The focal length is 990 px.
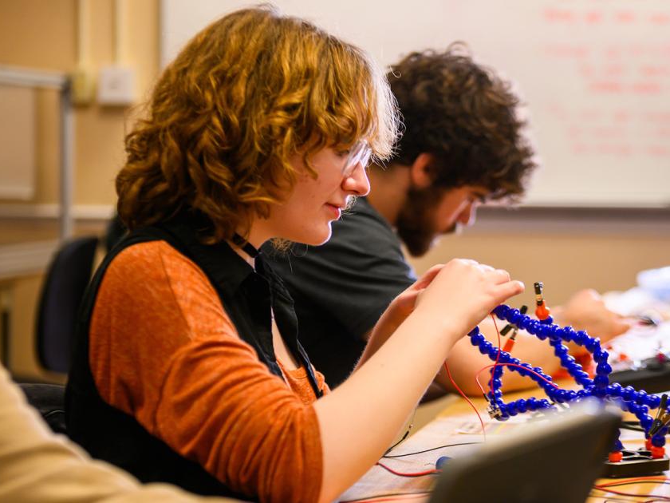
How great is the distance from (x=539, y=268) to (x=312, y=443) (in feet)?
7.74

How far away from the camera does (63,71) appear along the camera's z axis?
3.39m

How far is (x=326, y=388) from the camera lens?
4.30 ft

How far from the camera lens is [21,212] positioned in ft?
11.1

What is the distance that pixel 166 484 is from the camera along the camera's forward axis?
0.97 metres

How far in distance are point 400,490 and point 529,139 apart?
1.09m

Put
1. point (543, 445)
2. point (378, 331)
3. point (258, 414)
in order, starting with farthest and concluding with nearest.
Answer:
1. point (378, 331)
2. point (258, 414)
3. point (543, 445)

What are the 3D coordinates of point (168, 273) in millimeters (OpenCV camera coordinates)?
(-169, 22, 1002)

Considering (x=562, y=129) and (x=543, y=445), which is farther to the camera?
(x=562, y=129)

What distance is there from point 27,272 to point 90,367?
2.29 metres

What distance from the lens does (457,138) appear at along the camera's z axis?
184 centimetres

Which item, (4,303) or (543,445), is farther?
(4,303)

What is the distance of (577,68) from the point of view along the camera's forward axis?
10.2 feet

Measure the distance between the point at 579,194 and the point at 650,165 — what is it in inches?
9.0

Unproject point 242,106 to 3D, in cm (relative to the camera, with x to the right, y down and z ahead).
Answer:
(-10, -16, 111)

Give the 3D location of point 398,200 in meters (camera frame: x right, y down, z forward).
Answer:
(0.12, -0.10, 1.88)

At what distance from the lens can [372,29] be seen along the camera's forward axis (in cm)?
319

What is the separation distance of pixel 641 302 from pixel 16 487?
84.1 inches

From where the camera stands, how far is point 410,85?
1904mm

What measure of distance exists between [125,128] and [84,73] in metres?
1.96

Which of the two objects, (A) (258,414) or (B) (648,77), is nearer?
(A) (258,414)

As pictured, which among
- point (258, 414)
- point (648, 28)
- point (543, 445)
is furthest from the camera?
point (648, 28)

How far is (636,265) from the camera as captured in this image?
315 centimetres
